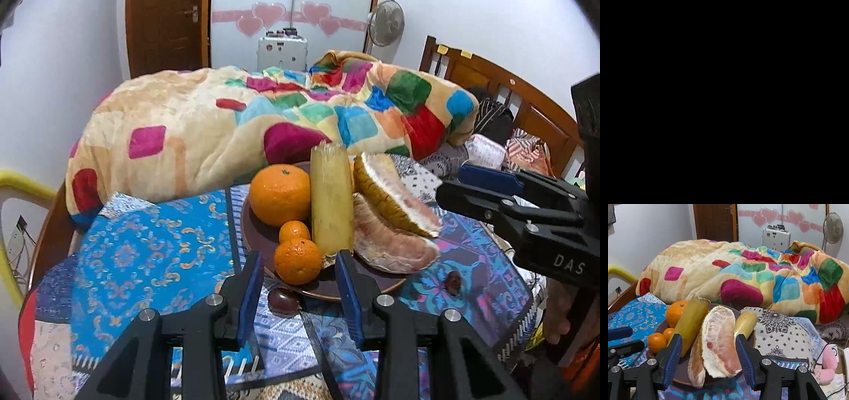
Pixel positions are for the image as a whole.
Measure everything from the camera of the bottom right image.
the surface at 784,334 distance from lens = 237 millimeters
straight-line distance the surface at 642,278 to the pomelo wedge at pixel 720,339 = 682 millimeters
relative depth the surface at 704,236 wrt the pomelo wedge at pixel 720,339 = 2290 millimeters
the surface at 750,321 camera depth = 214 millimeters
